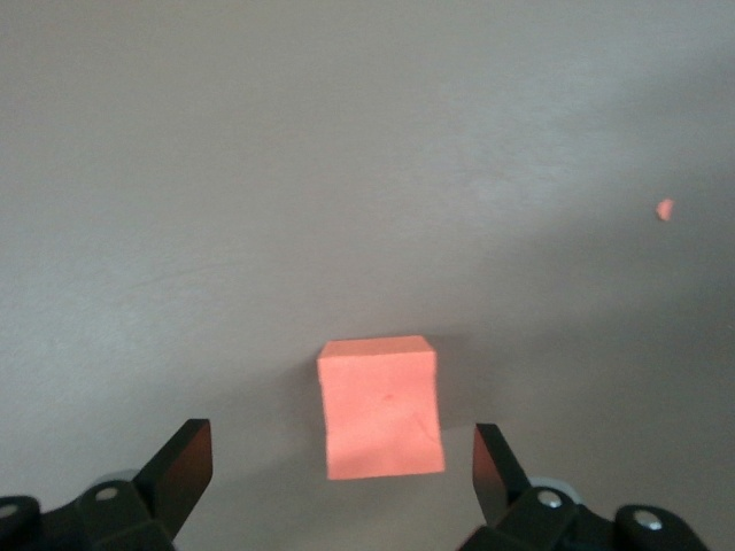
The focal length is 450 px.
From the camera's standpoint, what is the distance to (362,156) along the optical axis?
27.7 cm

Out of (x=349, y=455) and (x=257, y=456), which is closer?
(x=349, y=455)

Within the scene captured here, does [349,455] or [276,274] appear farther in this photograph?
[276,274]

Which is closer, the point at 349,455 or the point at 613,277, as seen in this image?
the point at 349,455

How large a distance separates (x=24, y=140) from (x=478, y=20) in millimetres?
295

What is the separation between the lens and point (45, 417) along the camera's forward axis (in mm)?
280

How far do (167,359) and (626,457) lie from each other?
29.5cm

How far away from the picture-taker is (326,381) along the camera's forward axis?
0.724ft

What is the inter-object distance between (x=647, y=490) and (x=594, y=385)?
0.243ft

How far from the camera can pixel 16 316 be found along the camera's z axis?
280 millimetres

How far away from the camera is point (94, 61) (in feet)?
0.913

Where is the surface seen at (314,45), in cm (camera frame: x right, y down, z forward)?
(-3.6, -14.7, 27.7)

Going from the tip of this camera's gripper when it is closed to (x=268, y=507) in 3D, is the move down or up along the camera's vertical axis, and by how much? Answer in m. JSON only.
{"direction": "down", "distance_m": 0.082}

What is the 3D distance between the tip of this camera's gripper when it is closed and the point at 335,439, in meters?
0.058

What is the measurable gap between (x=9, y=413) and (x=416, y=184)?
29.6cm

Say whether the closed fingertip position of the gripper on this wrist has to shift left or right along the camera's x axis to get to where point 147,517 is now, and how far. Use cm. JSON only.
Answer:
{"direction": "left", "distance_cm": 3.6}

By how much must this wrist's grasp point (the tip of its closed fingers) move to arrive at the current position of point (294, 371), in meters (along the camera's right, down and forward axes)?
(-0.038, -0.005, 0.114)

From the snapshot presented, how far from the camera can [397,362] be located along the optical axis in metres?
0.220

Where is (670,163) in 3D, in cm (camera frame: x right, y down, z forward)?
(18.6, -7.3, 27.5)

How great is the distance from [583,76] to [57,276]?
354 millimetres

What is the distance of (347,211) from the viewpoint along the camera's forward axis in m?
0.277

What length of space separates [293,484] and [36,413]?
0.557 ft

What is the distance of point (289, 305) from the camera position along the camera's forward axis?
27.8 cm

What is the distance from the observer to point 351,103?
0.277m

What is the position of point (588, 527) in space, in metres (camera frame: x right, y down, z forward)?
(0.050, 0.057, 0.102)
